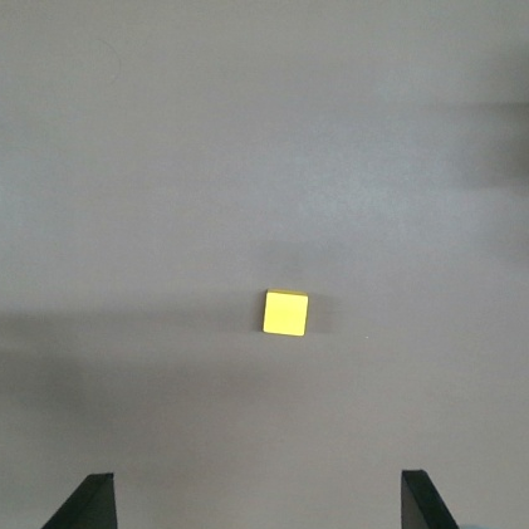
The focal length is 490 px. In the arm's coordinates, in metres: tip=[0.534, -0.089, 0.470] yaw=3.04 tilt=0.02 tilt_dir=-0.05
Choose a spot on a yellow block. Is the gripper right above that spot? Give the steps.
Yellow block: pixel (285, 307)
Going straight down, the gripper lands at: (286, 311)
Error right in the image ≈ -0.001 m
Error up in the image ≈ 0.006 m
Image right, in the arm's axes = (cos(yaw), sin(yaw)) = (cos(3.04), sin(3.04)) = (-0.995, 0.101)
Image up, in the arm's axes = (-sin(yaw), cos(yaw)) = (-0.101, -0.995)
Move = error right * image right + error up * image up = -0.001 * (-0.995, 0.101) + 0.006 * (-0.101, -0.995) = (0.000, -0.006) m
Target = tip + move = (0.534, -0.089) + (0.000, -0.006) = (0.534, -0.095) m
Length of the move = sqrt(0.000^2 + (-0.006)^2) = 0.006 m
Lined up (within 0.02 m)? 0.006 < 0.02, so yes
